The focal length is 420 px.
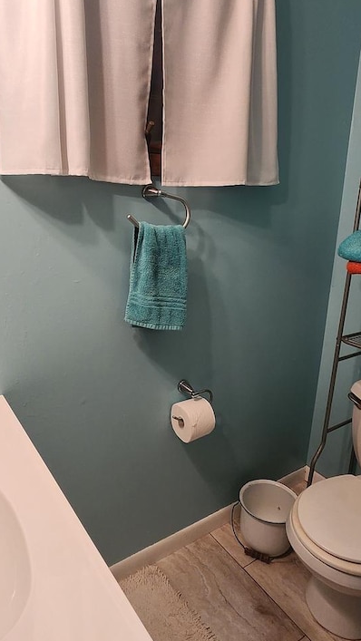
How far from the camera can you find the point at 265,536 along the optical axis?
5.49 feet

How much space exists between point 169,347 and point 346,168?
3.44 ft

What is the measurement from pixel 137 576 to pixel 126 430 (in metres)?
0.62

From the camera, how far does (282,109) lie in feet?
4.66

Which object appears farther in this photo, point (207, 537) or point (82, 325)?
point (207, 537)

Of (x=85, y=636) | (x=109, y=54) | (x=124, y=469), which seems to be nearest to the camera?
(x=85, y=636)

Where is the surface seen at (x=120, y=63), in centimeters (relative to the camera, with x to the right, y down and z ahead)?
(-15, -64, 102)

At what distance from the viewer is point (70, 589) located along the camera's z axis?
0.58 m

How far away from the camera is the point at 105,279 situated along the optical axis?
1.20m

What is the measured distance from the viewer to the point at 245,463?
1851 mm

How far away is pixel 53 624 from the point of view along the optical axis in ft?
1.77

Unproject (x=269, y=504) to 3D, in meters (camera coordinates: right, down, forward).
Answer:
(0.39, 0.79, 1.87)

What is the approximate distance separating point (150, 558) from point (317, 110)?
1.79 metres

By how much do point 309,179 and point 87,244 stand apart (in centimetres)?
94

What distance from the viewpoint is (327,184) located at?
1666 millimetres

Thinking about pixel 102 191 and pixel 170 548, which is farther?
pixel 170 548

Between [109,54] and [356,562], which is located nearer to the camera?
[109,54]

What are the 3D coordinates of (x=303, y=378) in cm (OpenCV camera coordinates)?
(55, 25, 192)

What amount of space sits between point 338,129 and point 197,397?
3.82ft

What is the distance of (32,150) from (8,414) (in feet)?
1.98

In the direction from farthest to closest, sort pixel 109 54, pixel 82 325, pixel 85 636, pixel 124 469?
pixel 124 469 > pixel 82 325 > pixel 109 54 > pixel 85 636

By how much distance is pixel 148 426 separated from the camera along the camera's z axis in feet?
4.80

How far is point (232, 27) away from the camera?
115cm
